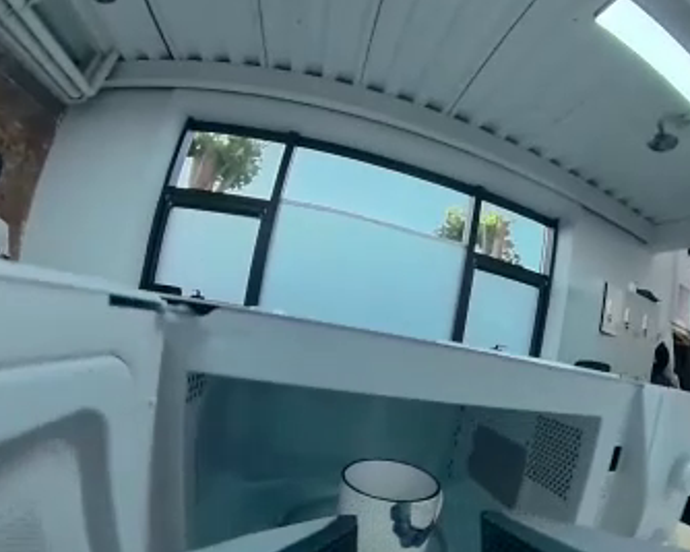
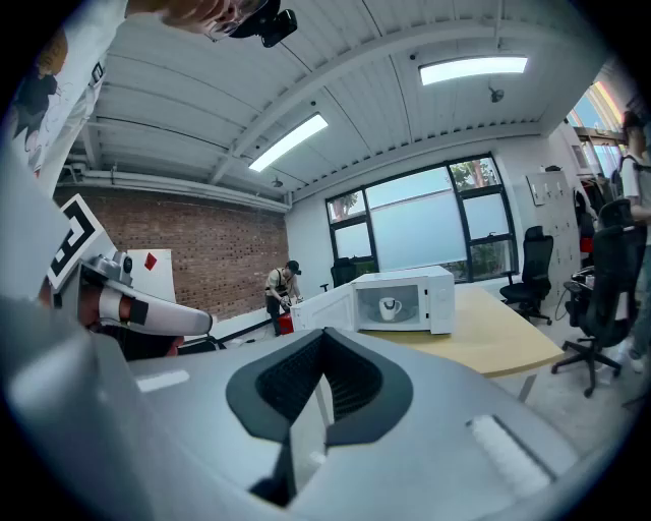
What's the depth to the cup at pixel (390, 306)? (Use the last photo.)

66.0 cm

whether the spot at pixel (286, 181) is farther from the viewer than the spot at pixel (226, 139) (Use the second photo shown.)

yep

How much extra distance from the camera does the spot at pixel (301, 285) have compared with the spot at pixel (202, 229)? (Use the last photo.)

148.6 cm

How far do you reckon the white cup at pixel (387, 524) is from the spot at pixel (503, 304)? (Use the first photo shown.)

285.5 cm

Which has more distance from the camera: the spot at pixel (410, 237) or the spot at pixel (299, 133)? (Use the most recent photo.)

the spot at pixel (410, 237)

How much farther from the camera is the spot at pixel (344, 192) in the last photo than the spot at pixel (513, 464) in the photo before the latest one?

297.8 cm

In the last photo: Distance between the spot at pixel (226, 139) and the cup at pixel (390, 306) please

254.6 cm

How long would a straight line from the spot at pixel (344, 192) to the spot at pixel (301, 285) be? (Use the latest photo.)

238.3 cm

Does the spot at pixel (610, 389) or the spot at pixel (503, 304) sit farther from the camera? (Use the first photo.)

the spot at pixel (503, 304)

